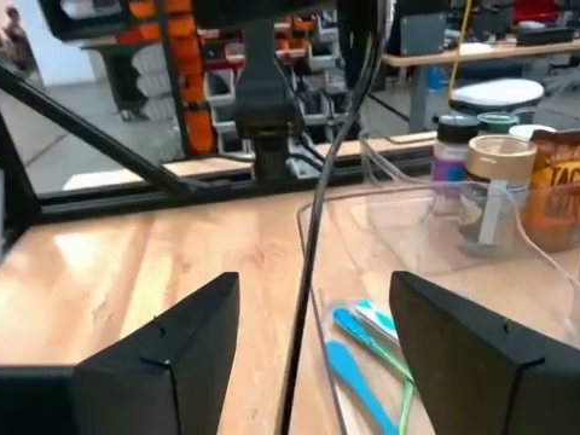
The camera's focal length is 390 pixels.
Tell which is farther away: the spot at column 322, row 326 or the spot at column 178, row 116. spot at column 178, row 116
Say which is nearer to the lens: the spot at column 423, row 216 or the spot at column 222, row 80. spot at column 423, row 216
Which is farther away in this picture, the spot at column 271, row 105 or the spot at column 236, row 144? spot at column 236, row 144
